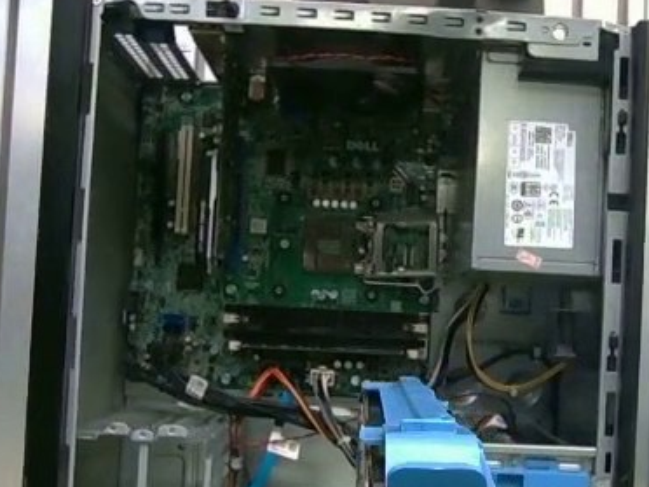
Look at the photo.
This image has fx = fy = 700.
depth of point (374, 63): 43 cm
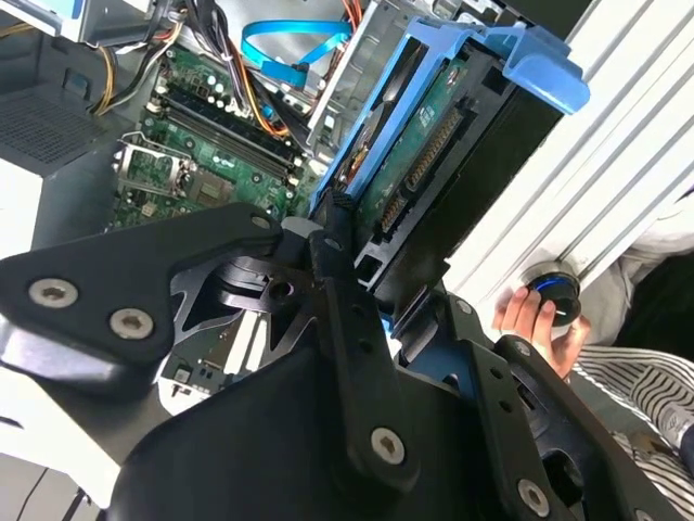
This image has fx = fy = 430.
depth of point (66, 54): 41 cm
